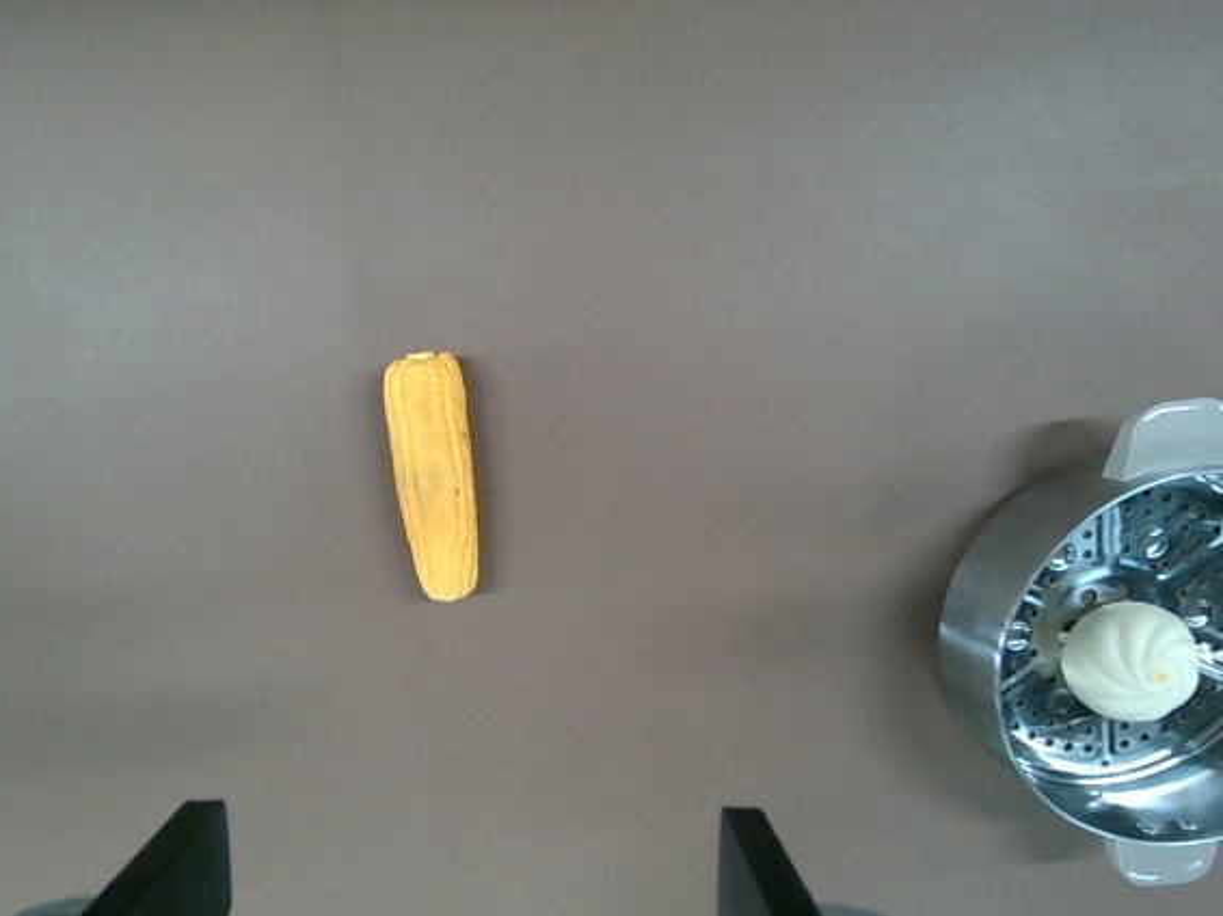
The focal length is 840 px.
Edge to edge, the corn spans 4.7 cm.
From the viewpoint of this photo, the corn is 50.0 cm away.
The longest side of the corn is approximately 15.7 cm.
